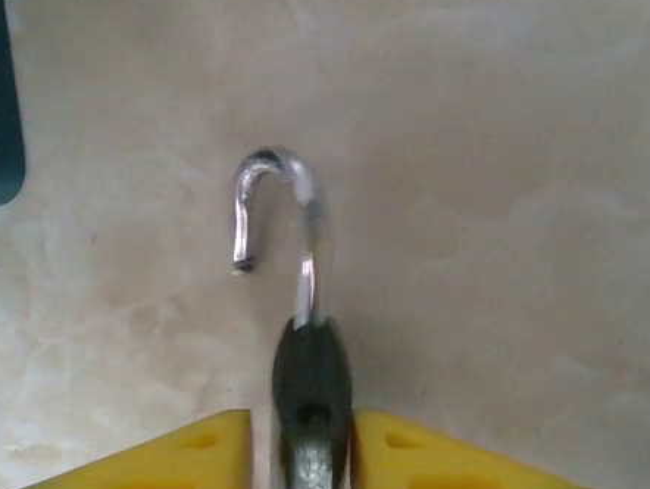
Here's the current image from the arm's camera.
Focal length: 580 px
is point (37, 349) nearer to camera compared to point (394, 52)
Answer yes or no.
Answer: no
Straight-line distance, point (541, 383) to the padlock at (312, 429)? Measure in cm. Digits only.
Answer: 4.3
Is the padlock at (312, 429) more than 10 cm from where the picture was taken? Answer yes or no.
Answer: no
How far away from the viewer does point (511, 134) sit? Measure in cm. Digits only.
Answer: 9.8
